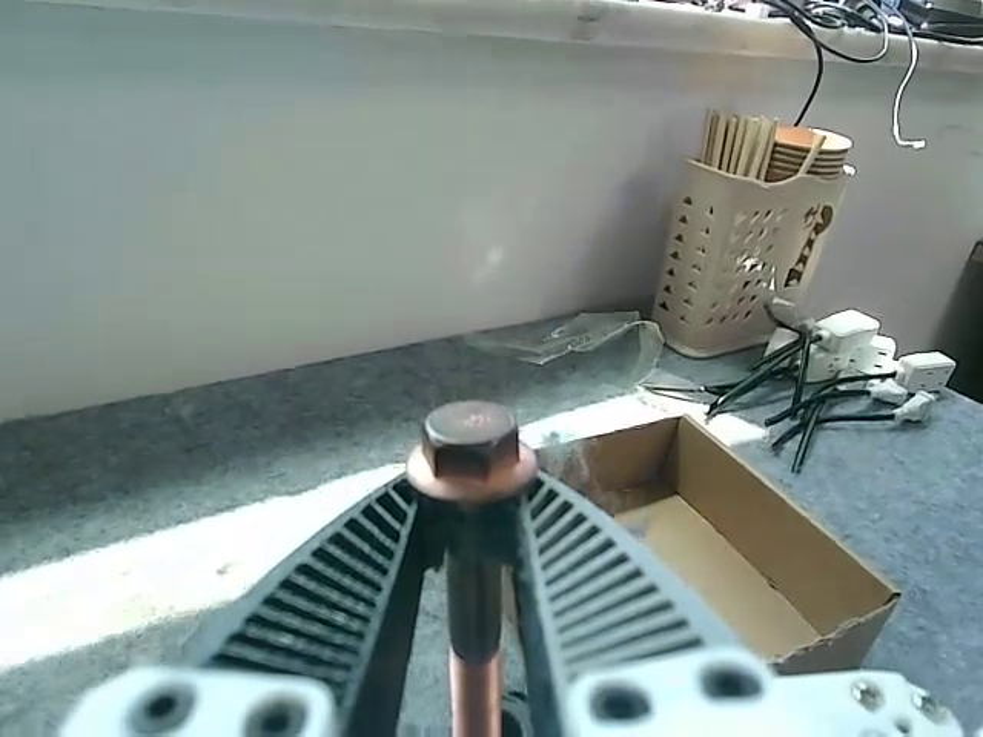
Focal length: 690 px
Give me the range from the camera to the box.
That's 36.5 cm.
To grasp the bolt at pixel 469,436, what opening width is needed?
About 1.6 cm across.
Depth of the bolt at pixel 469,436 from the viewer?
Around 11.1 cm.
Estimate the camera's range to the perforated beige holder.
Its depth is about 57.1 cm.
